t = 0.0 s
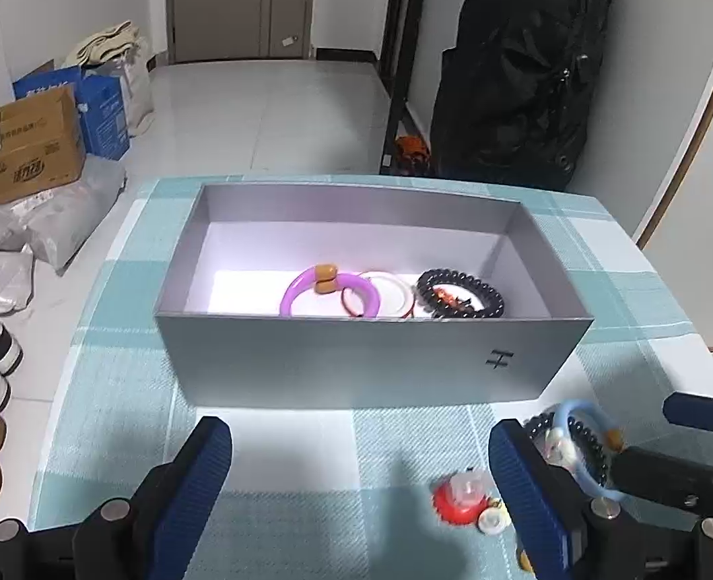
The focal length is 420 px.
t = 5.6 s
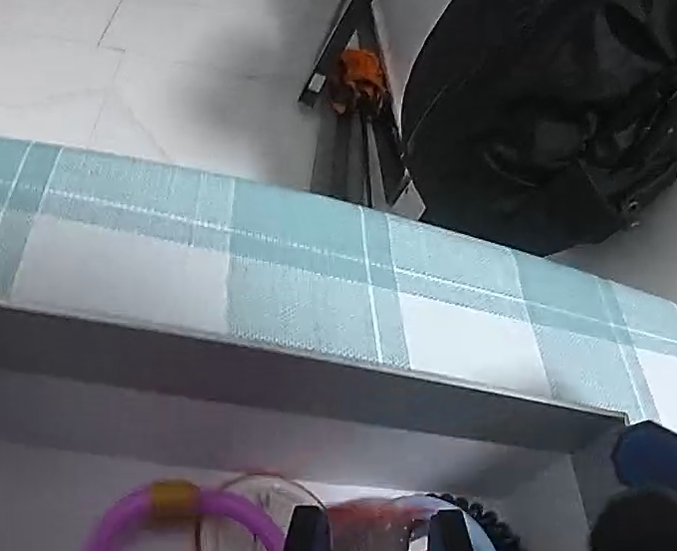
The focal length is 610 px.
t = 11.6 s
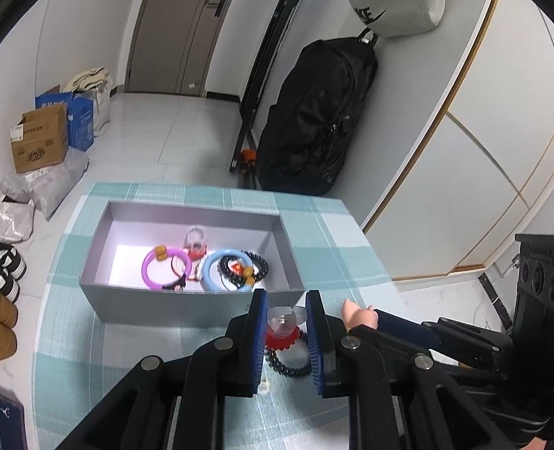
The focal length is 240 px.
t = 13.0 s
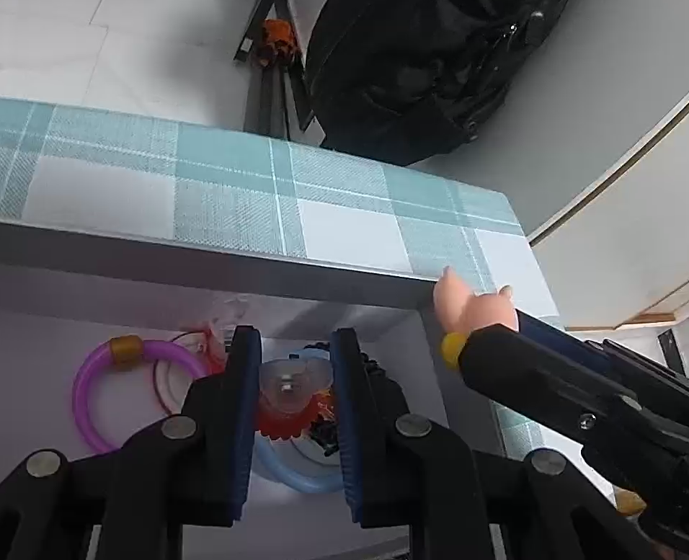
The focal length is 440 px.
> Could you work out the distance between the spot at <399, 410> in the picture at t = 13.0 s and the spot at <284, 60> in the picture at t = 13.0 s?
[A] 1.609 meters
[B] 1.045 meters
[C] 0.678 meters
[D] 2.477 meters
[B] 1.045 meters
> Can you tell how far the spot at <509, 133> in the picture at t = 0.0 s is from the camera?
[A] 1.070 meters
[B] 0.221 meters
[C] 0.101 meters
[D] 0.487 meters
[D] 0.487 meters
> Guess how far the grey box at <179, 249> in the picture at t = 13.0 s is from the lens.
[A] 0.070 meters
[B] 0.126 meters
[B] 0.126 meters
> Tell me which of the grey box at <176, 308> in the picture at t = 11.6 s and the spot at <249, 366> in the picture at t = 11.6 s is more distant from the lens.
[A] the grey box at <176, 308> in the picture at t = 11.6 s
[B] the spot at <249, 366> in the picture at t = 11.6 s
[A] the grey box at <176, 308> in the picture at t = 11.6 s
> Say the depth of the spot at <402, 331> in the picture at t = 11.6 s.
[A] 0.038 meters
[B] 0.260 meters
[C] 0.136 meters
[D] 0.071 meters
[C] 0.136 meters
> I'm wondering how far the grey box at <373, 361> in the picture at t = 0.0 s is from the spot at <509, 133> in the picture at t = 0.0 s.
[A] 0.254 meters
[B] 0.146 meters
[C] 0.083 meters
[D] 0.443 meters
[D] 0.443 meters
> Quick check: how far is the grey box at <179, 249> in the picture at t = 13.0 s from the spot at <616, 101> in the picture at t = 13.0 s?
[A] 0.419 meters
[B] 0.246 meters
[A] 0.419 meters
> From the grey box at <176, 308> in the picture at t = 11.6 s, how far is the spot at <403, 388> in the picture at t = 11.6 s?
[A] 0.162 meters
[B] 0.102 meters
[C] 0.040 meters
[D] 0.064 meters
[A] 0.162 meters
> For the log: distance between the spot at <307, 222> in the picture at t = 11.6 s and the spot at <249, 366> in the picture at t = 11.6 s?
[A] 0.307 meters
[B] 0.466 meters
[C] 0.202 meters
[A] 0.307 meters
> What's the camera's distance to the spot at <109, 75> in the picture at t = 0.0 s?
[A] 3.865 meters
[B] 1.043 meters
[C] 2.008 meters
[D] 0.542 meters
[B] 1.043 meters
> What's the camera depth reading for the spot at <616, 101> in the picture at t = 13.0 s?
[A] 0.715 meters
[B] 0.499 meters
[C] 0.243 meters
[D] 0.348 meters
[D] 0.348 meters
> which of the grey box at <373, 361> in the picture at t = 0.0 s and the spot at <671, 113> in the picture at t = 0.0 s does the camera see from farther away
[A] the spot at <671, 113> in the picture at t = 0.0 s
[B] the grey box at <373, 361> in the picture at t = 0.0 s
[A] the spot at <671, 113> in the picture at t = 0.0 s
